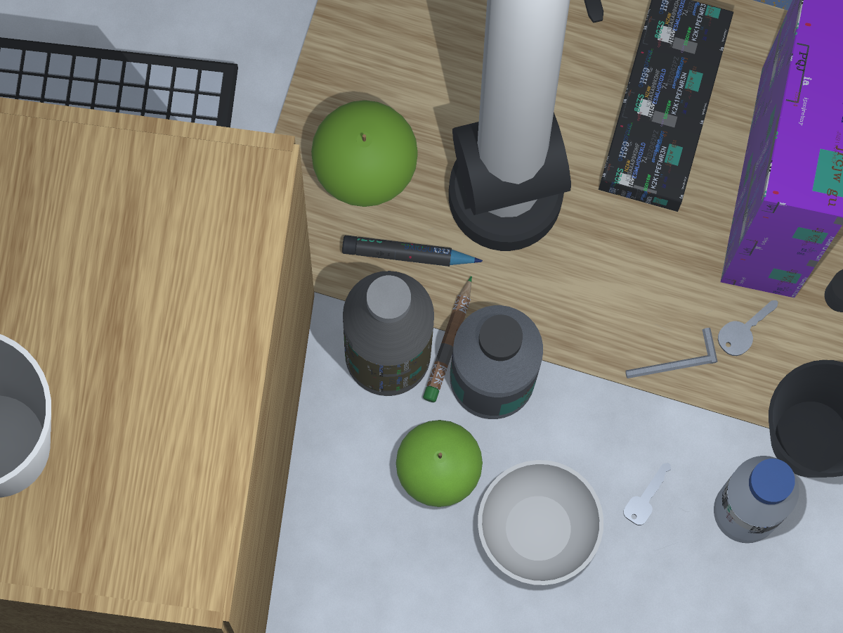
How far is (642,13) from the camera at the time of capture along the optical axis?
6.884 feet

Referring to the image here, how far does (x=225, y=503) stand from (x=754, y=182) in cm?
51.4

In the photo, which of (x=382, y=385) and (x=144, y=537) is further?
(x=382, y=385)

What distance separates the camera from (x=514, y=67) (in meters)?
1.72

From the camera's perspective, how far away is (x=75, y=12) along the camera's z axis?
6.870 ft

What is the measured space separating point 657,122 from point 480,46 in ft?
0.49

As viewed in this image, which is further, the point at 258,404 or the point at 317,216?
the point at 317,216

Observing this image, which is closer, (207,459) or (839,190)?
(207,459)

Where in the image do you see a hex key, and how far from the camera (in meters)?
[680,363], 2.034 meters

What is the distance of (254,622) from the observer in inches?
72.59

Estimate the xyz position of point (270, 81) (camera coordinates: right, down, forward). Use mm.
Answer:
(-114, -178, 2085)

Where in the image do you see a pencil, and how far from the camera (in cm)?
(447, 344), 203.0 cm

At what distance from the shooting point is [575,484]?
199.8 cm

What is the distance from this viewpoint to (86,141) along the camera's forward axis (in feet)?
5.42

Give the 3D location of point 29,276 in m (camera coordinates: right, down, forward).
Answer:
(-0.233, -0.024, 1.635)

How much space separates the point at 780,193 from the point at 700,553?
1.046 feet

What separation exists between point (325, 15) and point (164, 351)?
1.757 feet

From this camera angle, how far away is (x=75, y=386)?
162.1 cm

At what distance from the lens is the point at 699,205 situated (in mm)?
2066
